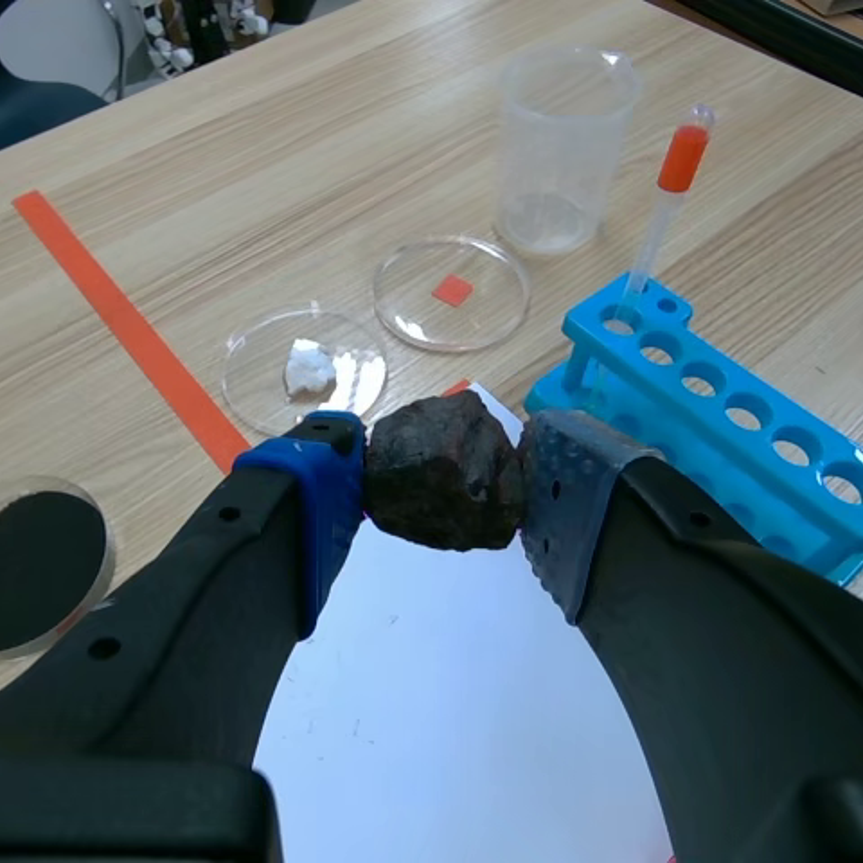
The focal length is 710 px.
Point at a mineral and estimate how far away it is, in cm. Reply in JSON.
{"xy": [444, 464], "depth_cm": 12.9}
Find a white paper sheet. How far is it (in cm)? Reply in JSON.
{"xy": [464, 721], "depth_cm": 28.8}
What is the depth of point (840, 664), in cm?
7.2
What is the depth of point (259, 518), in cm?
10.2
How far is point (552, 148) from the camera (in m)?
0.38
